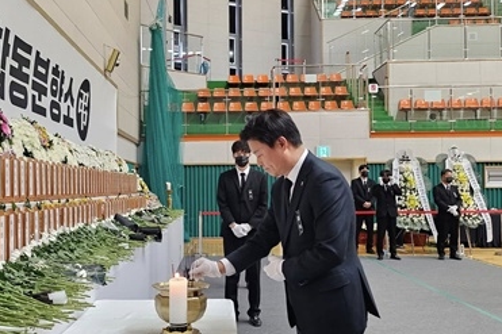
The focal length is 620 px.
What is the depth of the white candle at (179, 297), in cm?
174.8
